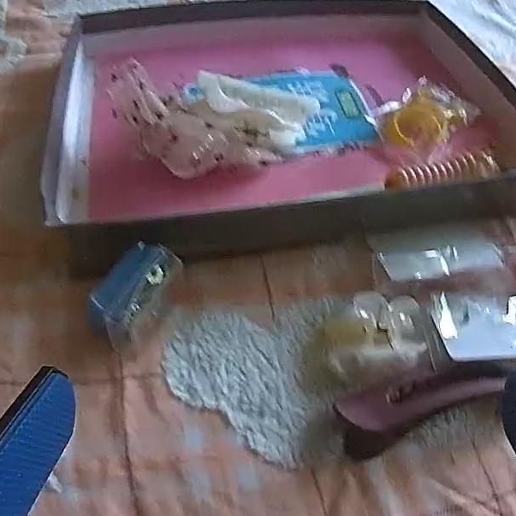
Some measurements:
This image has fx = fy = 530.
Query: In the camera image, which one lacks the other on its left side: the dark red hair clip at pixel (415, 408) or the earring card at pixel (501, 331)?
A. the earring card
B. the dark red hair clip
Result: B
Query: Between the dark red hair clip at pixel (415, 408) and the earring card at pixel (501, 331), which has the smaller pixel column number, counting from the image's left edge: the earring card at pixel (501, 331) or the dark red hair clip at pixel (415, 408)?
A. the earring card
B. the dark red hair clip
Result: B
